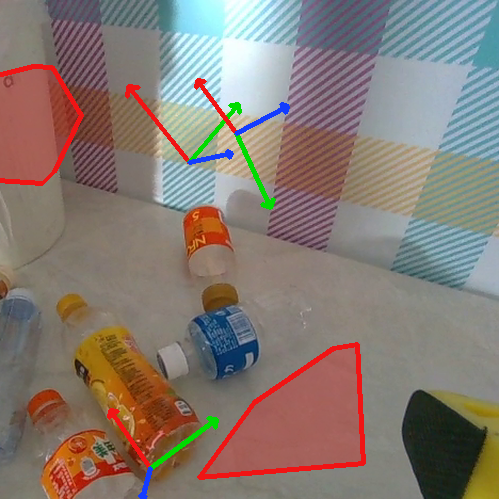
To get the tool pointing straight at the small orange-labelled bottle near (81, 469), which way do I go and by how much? 7.9 centimeters to the left; 19.1 centimeters down.
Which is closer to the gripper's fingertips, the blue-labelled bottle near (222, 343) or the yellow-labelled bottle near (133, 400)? The yellow-labelled bottle.
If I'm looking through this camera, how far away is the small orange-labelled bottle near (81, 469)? 29.3 centimeters.
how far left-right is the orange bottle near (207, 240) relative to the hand 1.7 centimeters to the right.
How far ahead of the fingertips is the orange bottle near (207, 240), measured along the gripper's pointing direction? 39.4 centimeters.
